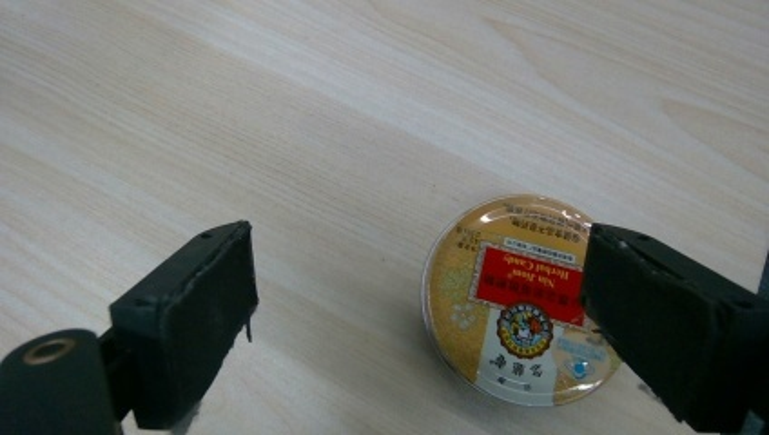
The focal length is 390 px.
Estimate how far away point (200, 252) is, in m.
0.08
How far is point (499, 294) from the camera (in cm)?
12.5
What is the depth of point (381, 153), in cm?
16.5
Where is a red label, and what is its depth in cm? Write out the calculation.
Location: (519, 278)
Opposite edges: (529, 301), (540, 261)
Size in pixels = √((540 − 529)² + (301 − 261)²) = 41 px
Physical size ≈ 1.3 cm
Depth = focal length × physical size ÷ size in pixels = 390 × 1.3 ÷ 41 = 12.4 cm
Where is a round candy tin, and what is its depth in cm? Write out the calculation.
Location: (510, 328)
Opposite edges: (493, 202), (535, 404)
Size in pixels = √((535 − 493)² + (404 − 202)²) = 206 px
Physical size ≈ 6.4 cm
Depth = focal length × physical size ÷ size in pixels = 390 × 6.4 ÷ 206 = 12.1 cm
